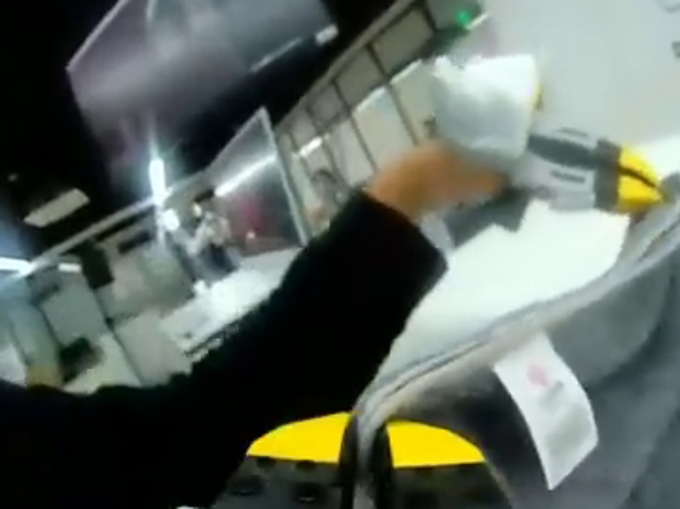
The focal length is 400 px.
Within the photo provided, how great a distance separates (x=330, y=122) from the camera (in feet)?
18.273

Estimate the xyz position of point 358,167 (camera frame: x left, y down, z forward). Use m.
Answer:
(-0.266, -1.225, 5.566)

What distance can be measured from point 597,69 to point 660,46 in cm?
49.0

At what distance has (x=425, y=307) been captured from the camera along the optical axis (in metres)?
0.624

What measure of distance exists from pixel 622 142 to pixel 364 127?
139.10 inches

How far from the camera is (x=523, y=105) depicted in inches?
9.56

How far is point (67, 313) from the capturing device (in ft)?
11.996

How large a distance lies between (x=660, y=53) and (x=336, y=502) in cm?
278.3

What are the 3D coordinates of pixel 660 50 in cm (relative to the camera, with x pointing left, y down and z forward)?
(-193.6, -122.3, 161.4)

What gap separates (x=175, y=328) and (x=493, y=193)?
1.640 ft

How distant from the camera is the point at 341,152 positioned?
5676 mm

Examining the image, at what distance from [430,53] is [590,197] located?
4.147 meters

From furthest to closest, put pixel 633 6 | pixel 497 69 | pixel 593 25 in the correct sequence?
pixel 593 25, pixel 633 6, pixel 497 69

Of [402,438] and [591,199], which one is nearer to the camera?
[402,438]

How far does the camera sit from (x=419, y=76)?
13.344ft

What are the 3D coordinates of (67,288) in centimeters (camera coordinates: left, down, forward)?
(297.0, 40.4, 363.4)

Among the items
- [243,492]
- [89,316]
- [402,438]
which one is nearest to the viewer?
[243,492]

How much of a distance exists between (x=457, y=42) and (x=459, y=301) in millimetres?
3730

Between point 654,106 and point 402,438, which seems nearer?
point 402,438

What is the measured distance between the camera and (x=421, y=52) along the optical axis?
387.3 cm

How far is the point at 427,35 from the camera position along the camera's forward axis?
146.28 inches

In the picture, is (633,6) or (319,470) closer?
(319,470)

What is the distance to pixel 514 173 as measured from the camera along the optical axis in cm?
28.7
